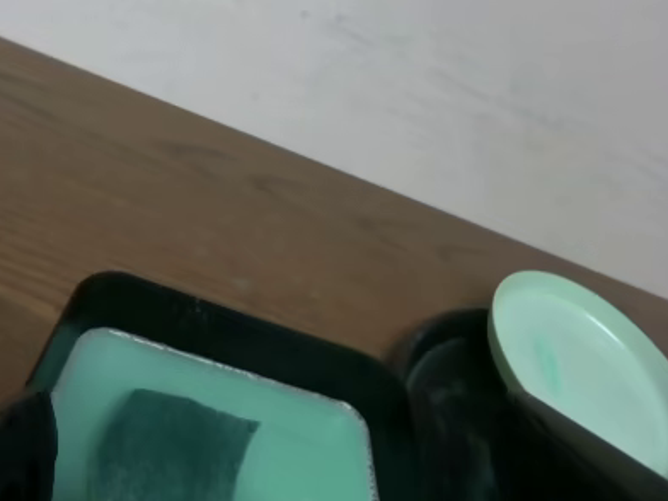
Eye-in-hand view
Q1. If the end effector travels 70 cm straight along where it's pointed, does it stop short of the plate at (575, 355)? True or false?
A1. False

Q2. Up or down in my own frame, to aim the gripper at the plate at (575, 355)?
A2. Down

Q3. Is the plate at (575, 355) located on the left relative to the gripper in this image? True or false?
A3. False

